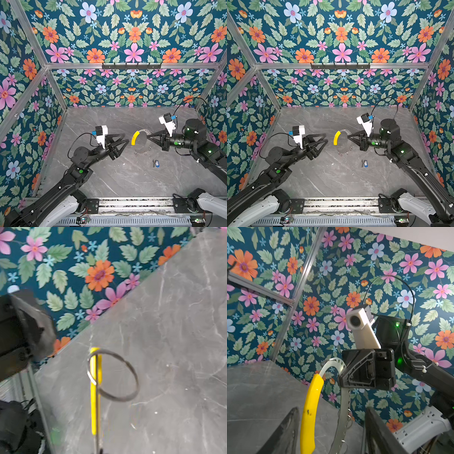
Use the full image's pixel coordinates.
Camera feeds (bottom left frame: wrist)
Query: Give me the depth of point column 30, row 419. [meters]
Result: Approximately 0.619m
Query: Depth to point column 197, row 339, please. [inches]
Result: Approximately 21.9in
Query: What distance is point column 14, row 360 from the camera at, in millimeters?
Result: Approximately 227mm
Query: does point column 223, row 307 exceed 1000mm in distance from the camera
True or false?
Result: False
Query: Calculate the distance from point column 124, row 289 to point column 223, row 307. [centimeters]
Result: Approximately 37.2cm
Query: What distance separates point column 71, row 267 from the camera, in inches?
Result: Approximately 29.4in
